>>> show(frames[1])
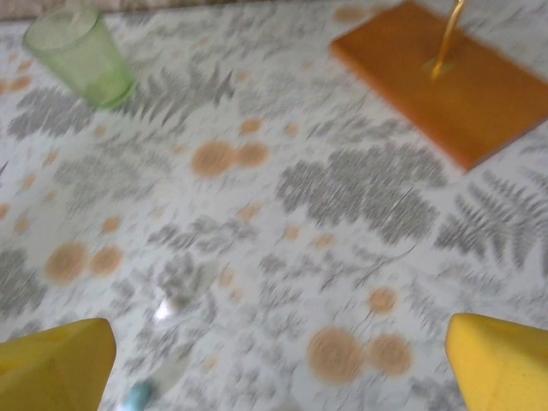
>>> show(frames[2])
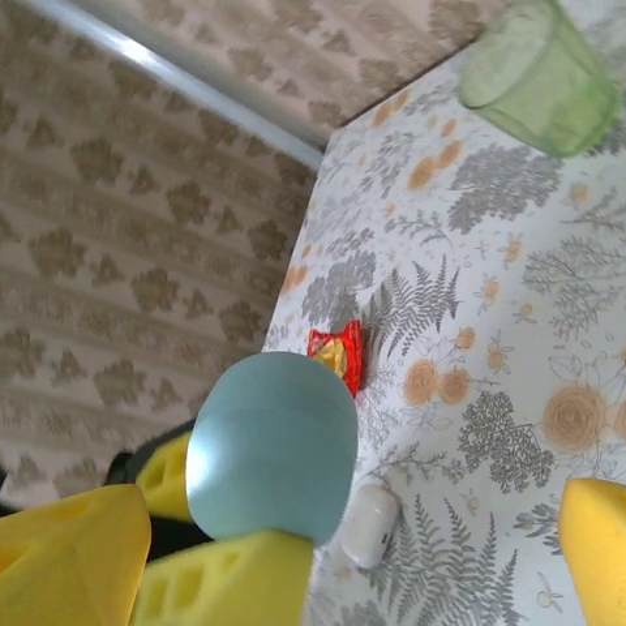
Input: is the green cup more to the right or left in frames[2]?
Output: right
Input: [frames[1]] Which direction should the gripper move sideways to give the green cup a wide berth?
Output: right
